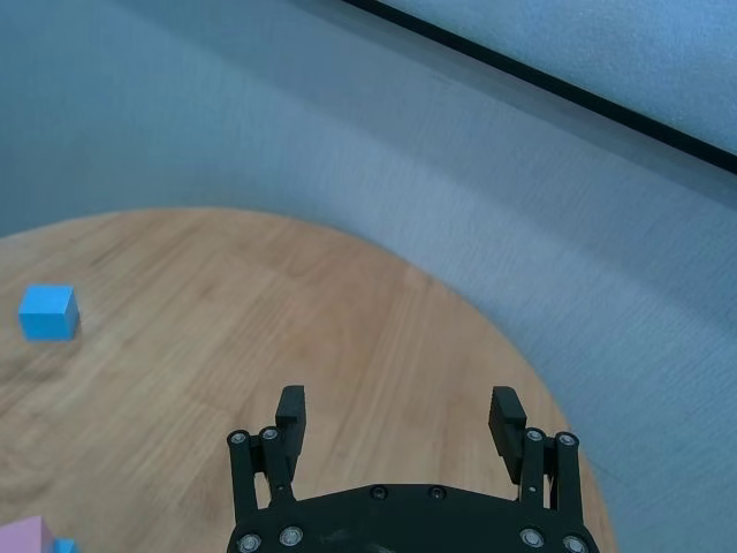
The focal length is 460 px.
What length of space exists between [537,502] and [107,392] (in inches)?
12.47

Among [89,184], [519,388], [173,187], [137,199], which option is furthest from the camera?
[89,184]

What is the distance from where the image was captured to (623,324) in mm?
446

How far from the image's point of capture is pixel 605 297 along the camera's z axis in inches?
17.46

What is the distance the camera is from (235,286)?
442 millimetres

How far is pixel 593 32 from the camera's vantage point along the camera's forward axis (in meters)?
0.336

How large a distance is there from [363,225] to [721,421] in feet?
1.387

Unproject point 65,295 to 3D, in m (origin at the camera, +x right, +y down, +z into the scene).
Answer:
(-0.232, 0.013, 0.345)

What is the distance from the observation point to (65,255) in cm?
41.4

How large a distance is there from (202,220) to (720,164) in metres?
0.476

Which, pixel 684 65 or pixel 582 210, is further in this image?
pixel 582 210

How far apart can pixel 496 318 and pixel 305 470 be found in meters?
0.289

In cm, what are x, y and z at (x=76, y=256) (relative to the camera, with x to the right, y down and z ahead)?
(-27.0, -2.1, 41.7)

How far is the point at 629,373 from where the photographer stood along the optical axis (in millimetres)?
466

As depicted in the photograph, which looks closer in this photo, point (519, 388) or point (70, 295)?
point (70, 295)

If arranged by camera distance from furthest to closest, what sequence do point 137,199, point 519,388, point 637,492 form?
point 137,199 > point 637,492 > point 519,388

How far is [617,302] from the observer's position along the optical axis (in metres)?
0.439

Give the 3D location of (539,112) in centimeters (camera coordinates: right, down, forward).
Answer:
(15.1, -14.7, 39.9)

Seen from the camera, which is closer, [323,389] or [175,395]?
[175,395]

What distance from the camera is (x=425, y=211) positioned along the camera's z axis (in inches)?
19.91

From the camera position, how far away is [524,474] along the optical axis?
12.5 centimetres

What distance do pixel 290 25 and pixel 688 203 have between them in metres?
0.420

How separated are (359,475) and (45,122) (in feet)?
2.816
